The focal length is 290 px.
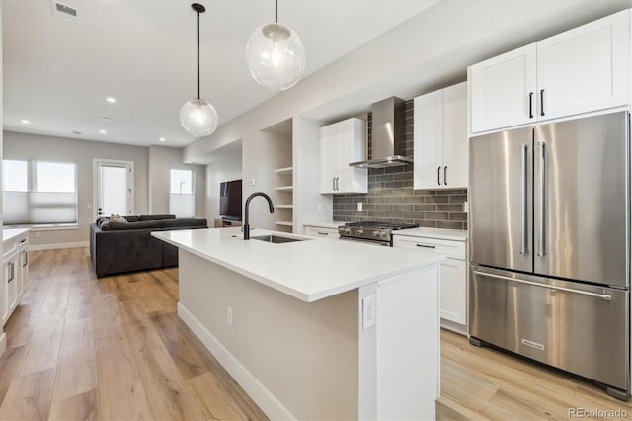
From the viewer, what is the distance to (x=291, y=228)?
4.81m

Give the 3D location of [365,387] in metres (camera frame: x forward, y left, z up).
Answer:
(1.12, -0.19, -0.69)

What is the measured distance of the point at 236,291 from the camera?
192cm

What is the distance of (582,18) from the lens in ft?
6.28

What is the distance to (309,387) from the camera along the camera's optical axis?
52.4 inches

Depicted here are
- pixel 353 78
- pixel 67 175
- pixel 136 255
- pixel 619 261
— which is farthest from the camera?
pixel 67 175

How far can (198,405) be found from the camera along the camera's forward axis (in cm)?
165

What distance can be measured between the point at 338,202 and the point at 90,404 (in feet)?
11.4

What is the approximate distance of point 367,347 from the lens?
1125mm

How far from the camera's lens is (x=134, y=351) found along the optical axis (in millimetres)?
2258

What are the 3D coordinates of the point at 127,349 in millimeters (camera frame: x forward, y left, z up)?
(2289, 1495, -1103)

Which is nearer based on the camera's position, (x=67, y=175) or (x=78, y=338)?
(x=78, y=338)

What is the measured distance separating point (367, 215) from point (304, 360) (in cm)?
284

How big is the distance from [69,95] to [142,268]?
2.88 m

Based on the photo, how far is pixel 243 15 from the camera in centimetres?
256

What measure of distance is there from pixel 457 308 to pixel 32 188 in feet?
30.4

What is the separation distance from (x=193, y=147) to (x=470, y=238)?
7.35m

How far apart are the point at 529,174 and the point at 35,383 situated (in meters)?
3.59

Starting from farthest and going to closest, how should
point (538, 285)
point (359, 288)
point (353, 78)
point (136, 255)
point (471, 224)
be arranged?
point (136, 255)
point (353, 78)
point (471, 224)
point (538, 285)
point (359, 288)

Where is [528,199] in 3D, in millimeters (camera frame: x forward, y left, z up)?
(2033, -1503, 80)

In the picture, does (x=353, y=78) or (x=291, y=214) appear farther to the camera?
(x=291, y=214)

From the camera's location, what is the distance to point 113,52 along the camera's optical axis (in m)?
3.19

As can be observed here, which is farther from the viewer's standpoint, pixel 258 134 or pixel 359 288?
pixel 258 134
